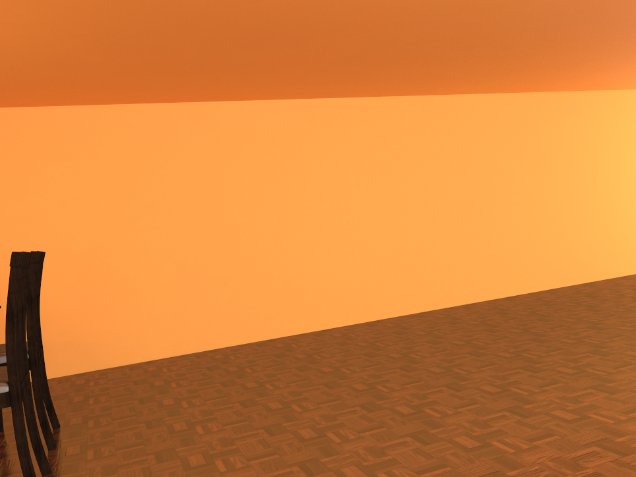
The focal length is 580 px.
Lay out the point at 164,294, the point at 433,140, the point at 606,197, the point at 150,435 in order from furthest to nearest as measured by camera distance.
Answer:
1. the point at 606,197
2. the point at 433,140
3. the point at 164,294
4. the point at 150,435

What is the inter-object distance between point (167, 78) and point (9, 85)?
2.74 feet

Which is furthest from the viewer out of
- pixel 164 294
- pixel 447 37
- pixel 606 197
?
pixel 606 197

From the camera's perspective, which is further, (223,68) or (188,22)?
(223,68)

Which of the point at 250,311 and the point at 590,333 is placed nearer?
the point at 590,333

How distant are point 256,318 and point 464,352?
1.57 metres

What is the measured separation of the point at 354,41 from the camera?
306 centimetres

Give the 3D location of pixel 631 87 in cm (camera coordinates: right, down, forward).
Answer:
(288, -138, 540)

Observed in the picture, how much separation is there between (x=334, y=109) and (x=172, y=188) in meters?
1.36

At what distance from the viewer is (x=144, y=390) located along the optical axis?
3120 mm

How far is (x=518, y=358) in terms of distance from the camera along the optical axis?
296 centimetres

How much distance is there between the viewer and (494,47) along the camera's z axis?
138 inches

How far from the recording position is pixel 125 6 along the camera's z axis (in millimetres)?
2288

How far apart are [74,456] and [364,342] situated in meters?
1.94

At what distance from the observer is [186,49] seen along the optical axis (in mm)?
2890

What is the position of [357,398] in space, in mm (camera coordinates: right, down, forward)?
(174, 705, 2571)

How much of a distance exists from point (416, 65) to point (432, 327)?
5.67 feet

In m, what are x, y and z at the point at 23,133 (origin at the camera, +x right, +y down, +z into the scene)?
(-1.84, -0.66, 3.64)

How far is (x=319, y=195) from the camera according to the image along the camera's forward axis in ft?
14.2

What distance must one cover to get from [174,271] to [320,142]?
4.67 ft

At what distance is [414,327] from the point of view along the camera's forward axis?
406cm

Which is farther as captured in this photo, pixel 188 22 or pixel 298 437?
pixel 188 22

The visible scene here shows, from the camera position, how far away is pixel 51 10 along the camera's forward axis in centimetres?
225
